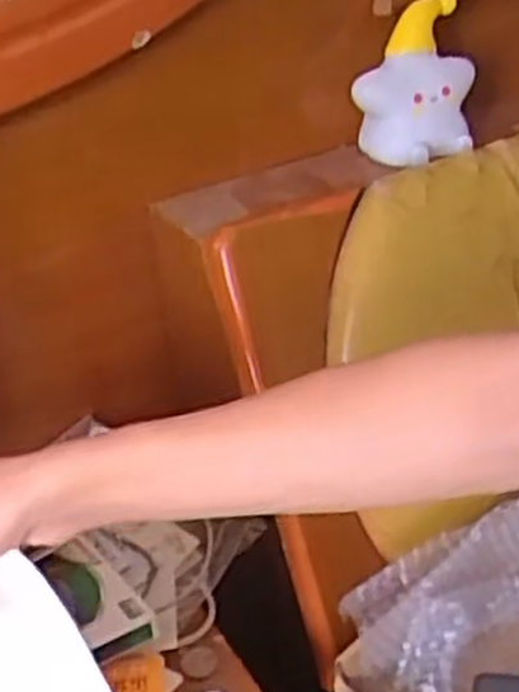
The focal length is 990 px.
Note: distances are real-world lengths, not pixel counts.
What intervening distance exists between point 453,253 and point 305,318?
136 mm

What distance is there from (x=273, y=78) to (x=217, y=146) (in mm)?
73

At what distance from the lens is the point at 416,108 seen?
82.1cm

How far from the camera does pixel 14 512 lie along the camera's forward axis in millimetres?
479

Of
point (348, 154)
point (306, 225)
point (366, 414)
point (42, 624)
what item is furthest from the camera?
point (348, 154)

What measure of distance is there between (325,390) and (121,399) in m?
0.437

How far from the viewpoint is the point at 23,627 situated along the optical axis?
1.675 feet

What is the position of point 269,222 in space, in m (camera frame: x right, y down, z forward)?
(0.008, -0.090, 0.726)

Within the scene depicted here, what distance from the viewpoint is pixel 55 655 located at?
0.509 metres

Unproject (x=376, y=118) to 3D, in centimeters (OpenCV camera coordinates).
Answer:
(9.9, -19.2, 83.6)

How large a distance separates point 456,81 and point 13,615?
564 millimetres

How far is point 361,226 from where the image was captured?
74.2cm

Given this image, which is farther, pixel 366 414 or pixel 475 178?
pixel 475 178

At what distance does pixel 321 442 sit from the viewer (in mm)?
461

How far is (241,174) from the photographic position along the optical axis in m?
0.841

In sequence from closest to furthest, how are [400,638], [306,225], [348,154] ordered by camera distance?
[400,638]
[306,225]
[348,154]

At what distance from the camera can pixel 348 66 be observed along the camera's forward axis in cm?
85.5

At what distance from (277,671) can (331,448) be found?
376 mm

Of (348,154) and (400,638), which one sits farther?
(348,154)

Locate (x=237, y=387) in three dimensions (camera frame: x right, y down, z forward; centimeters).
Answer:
(-2.0, 3.9, 92.0)

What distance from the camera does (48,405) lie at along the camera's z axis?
0.841 meters

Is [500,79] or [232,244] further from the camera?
[500,79]

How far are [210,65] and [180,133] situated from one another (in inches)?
2.29
